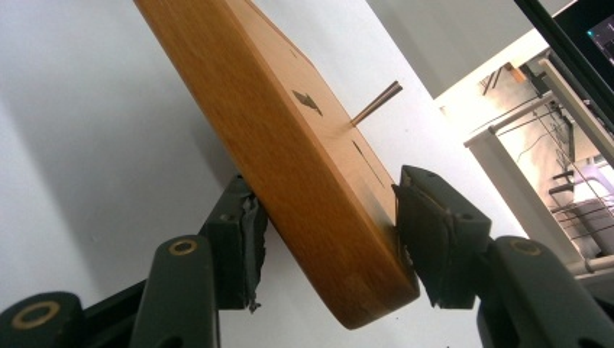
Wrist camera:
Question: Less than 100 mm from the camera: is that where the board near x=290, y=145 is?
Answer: yes

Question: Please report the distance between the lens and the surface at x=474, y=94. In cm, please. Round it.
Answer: Estimated at 318 cm.

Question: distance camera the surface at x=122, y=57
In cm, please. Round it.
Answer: Around 16 cm.

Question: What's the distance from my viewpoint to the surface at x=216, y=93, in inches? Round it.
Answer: 3 in from the camera.

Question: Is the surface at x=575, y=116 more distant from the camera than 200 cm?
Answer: no

